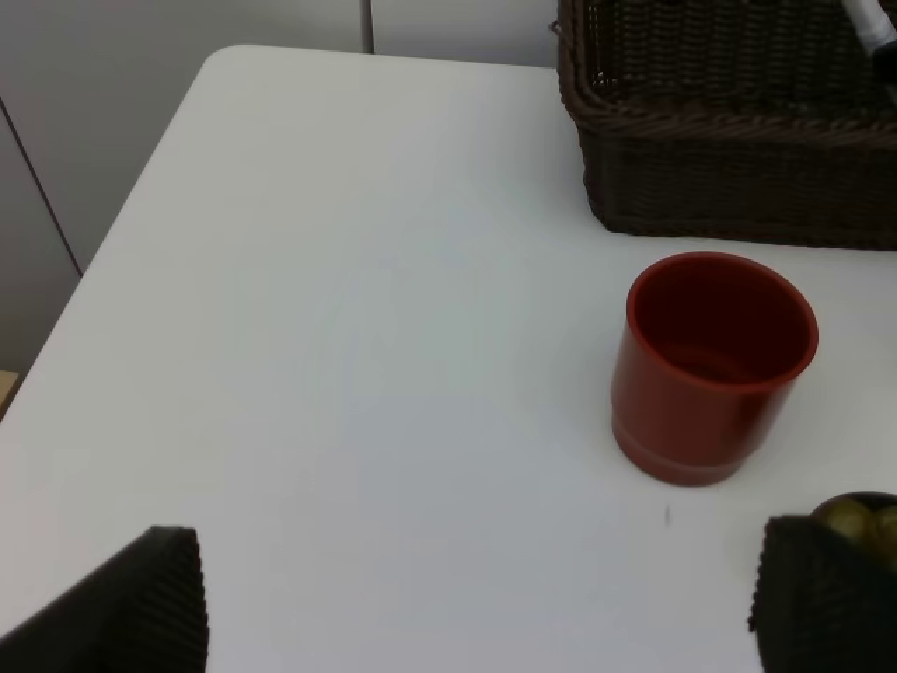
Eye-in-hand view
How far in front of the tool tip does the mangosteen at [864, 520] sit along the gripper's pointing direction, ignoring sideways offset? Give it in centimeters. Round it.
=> It's 18 centimeters.
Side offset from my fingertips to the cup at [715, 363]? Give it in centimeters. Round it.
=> Roughly 13 centimeters to the right.
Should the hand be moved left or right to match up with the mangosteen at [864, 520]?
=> I'm going with right.
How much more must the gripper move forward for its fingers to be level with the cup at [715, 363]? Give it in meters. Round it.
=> 0.29 meters from the fingertips.
